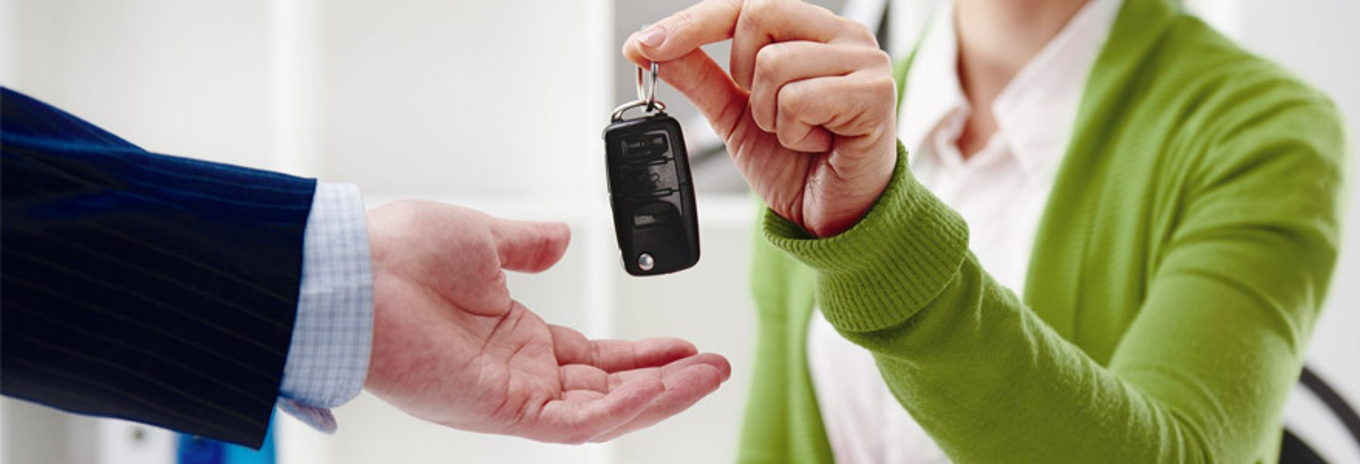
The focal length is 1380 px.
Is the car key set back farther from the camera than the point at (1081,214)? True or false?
False.

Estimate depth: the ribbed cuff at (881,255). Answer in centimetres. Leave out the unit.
61.6

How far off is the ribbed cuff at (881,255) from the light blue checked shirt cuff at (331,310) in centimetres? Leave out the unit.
24.6

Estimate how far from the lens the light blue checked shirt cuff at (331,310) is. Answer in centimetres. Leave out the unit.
61.1

